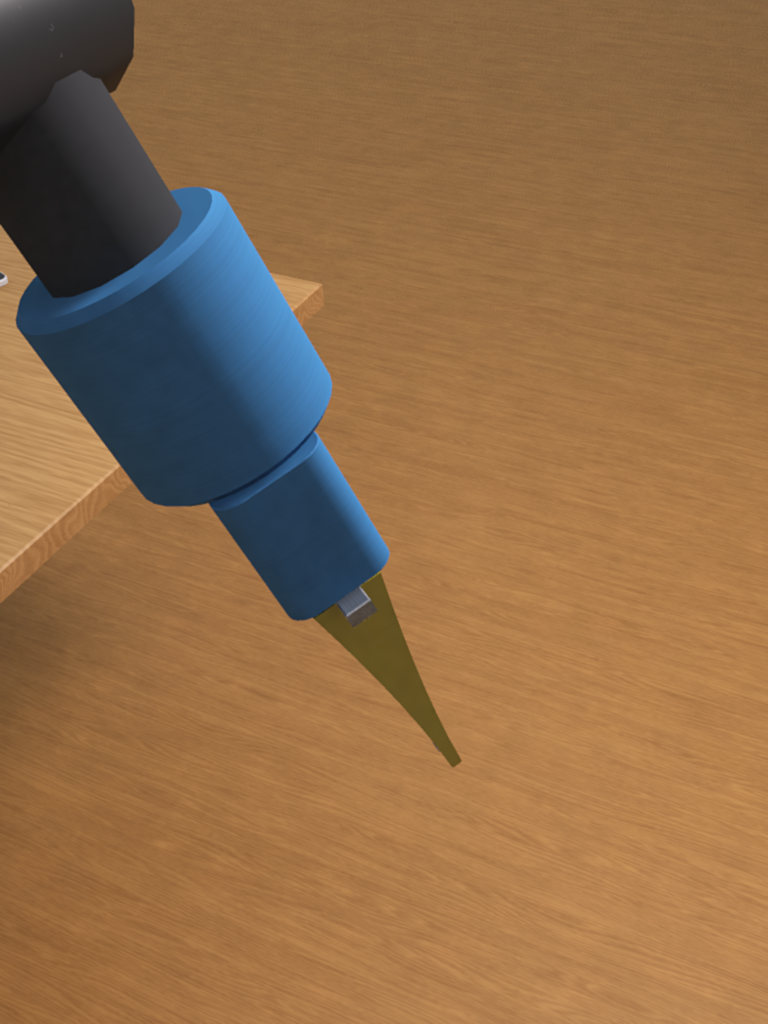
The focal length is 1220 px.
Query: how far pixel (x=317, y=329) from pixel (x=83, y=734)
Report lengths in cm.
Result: ~120.6 centimetres
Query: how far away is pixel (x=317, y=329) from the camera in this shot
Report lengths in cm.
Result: ~269.7 centimetres
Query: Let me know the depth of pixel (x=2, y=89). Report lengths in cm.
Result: ~30.2 centimetres
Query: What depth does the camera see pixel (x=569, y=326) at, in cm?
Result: ~267.3 centimetres
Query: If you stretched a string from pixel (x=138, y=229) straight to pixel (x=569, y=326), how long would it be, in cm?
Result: ~240.1 centimetres
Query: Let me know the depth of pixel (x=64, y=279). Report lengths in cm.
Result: ~34.6 centimetres
